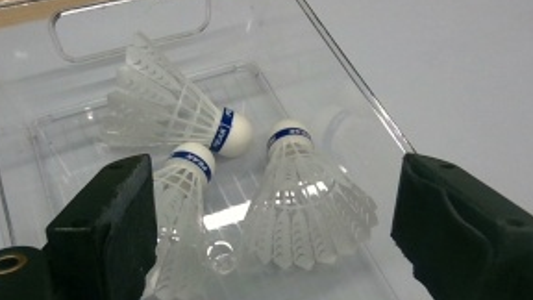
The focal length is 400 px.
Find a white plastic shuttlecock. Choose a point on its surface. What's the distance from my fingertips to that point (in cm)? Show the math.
Where the fingertips would meet: pixel (265, 181), depth ≈ 10.8 cm
White plastic shuttlecock: pixel (311, 219), depth ≈ 20.4 cm
Ahead = object depth - fingertip depth = 20.4 - 10.8 = 9.6 cm
Right of the fingertips ≈ 2.8 cm
Down from the fingertips ≈ 1.5 cm
Distance = sqrt(ahead^2 + right^2 + down^2) = sqrt(9.6^2 + 2.8^2 + 1.5^2) = 10.1 cm
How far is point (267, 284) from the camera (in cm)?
21.1
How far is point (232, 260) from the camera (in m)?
0.214
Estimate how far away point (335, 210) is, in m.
0.200
